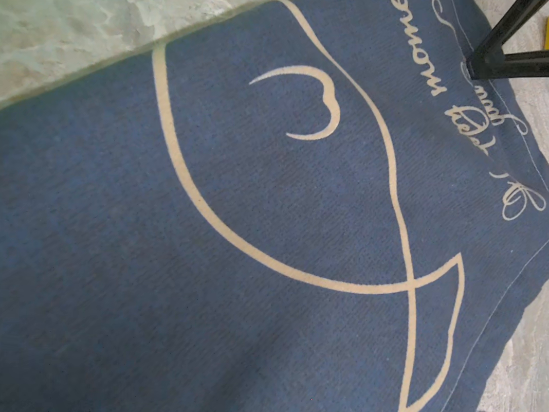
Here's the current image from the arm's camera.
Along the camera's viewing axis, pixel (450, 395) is 163 mm out.
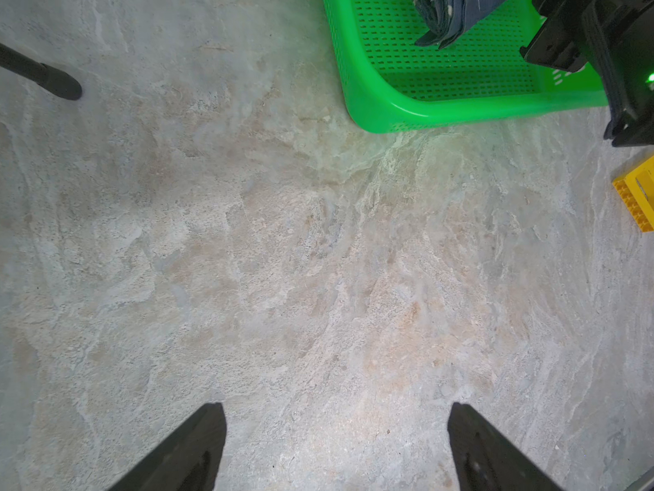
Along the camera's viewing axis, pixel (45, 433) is 210 mm out.
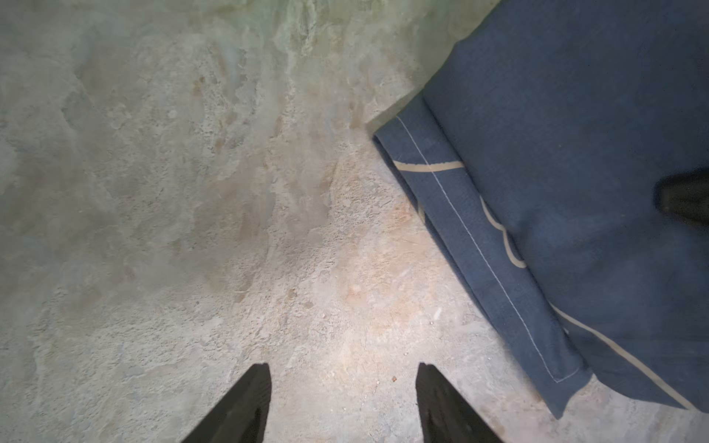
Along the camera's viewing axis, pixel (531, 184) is 136 mm out.
